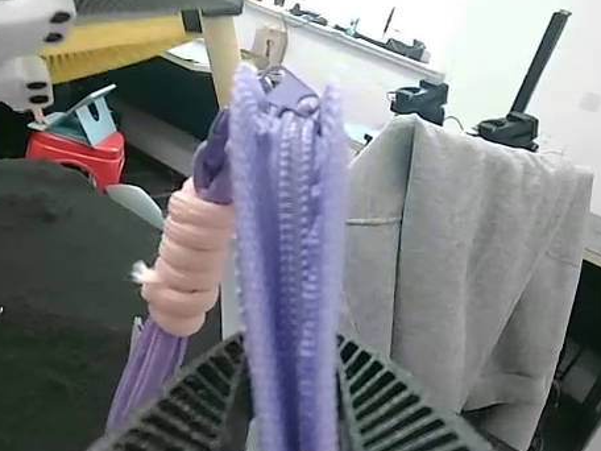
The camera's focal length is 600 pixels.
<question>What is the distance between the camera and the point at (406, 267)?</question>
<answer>2.0 ft</answer>
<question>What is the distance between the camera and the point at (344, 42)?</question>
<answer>7.5 ft</answer>
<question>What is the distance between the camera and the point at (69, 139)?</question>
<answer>6.1 ft</answer>
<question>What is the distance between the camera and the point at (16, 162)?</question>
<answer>2.7 ft</answer>
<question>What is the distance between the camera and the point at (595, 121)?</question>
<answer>5.3 ft</answer>
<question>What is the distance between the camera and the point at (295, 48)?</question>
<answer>8.0 ft</answer>
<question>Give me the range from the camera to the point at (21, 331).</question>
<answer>1.6 ft</answer>
